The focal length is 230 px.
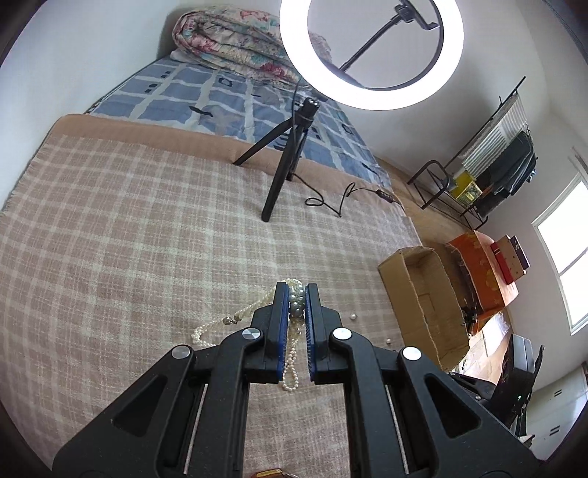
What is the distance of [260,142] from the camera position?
372 millimetres

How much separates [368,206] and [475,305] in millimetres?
1192

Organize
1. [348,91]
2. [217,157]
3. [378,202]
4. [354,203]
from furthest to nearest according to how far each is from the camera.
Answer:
1. [378,202]
2. [354,203]
3. [217,157]
4. [348,91]

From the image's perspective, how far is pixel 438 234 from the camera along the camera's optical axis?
165.0cm

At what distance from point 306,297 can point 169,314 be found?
0.192 m

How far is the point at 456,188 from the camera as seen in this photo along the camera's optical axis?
1831mm

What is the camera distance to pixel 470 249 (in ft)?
4.527

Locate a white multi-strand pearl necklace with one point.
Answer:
[294, 303]

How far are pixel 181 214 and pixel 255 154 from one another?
0.758 feet

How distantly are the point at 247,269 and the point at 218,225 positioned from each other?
7.9 cm

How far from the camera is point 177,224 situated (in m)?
0.286

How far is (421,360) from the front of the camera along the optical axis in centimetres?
6.0

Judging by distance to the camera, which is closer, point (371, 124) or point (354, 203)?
point (354, 203)

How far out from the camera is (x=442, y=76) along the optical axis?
22.4cm

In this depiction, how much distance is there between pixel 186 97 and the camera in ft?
1.698

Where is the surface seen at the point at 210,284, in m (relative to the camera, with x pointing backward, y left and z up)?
(-0.264, 0.105, -0.065)

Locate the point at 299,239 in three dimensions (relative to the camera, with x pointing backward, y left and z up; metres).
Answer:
(-0.381, -0.008, -0.012)

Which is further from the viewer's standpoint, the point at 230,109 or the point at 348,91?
the point at 230,109
